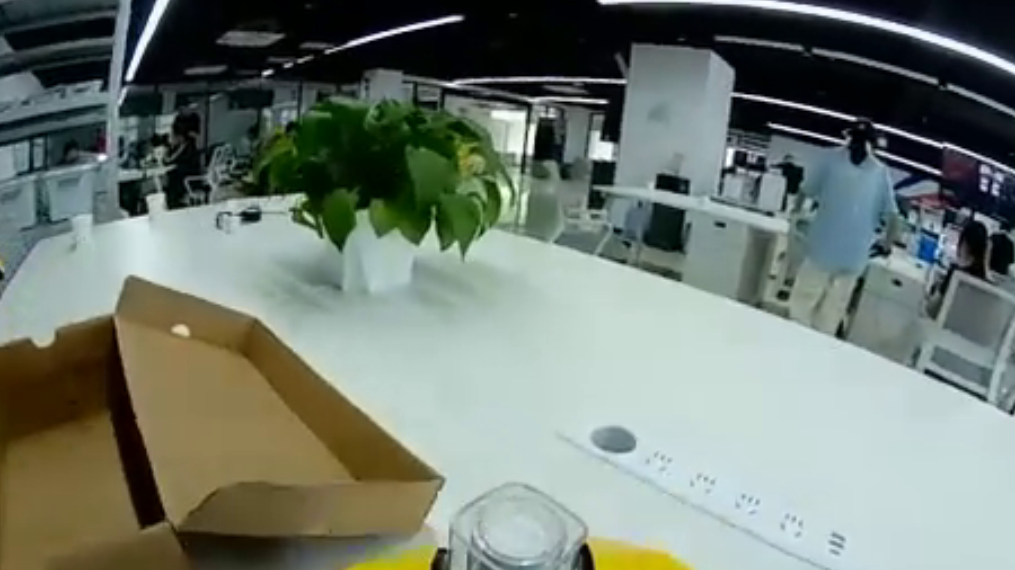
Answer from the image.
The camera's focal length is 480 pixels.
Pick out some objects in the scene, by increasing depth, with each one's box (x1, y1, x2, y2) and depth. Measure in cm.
- green potted plant: [253, 99, 512, 293], 56.9 cm
- white cabinet: [848, 264, 925, 363], 207.7 cm
- white cabinet: [681, 214, 751, 300], 279.9 cm
- white office chair: [185, 144, 235, 205], 456.3 cm

